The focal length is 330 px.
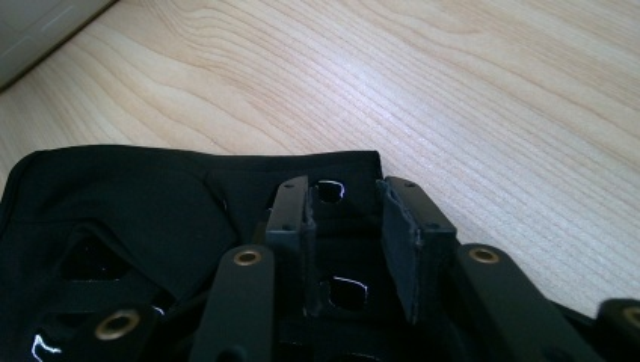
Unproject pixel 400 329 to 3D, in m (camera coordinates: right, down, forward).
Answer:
(0.022, 0.041, 0.089)

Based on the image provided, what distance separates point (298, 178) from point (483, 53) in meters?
0.11

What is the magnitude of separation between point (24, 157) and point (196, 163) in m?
0.10

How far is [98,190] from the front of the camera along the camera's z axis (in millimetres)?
141

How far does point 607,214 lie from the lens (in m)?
0.11

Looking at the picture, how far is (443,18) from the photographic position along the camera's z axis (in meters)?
0.16

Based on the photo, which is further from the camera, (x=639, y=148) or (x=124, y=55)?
(x=124, y=55)

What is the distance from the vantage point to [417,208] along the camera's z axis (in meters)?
0.08

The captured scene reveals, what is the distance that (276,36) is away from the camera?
174 millimetres

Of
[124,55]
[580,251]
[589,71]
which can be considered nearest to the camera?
[580,251]

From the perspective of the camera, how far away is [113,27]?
0.20 meters

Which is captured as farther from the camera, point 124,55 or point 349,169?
point 124,55

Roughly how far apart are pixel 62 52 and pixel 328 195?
20.8 centimetres

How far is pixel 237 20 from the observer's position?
185 mm

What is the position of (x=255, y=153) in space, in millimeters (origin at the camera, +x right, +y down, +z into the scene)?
(-29, -13, 151)

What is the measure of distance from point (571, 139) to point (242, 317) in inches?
5.33

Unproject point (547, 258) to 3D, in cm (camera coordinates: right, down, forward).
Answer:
(7.8, 2.7, 11.2)

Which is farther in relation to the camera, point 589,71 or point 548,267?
point 589,71

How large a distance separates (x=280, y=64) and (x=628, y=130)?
14.8 cm

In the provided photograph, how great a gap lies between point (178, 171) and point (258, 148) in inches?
1.41

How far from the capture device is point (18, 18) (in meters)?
0.18

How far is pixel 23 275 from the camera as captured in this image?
12.6cm

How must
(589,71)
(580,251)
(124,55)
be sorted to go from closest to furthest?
(580,251)
(589,71)
(124,55)
